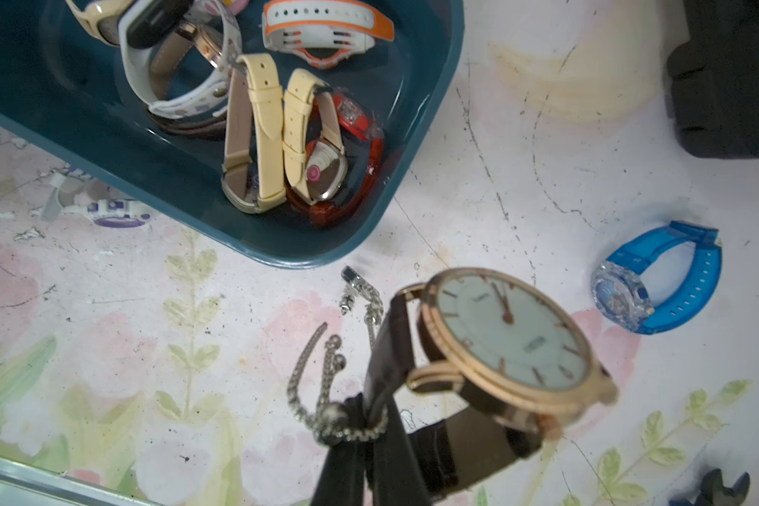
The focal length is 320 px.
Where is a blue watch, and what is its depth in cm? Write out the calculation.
Location: (619, 292)
Edges: (600, 310), (721, 250)
Span in the image = sqrt((721 - 600)^2 + (310 - 250)^2) = 135 px
Actual span: about 8.8 cm
Depth = focal length * actual span / span in the image = 320 * 8.8 / 135 = 20.9 cm
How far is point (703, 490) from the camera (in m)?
0.25
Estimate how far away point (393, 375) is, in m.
0.07
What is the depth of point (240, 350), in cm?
23.9
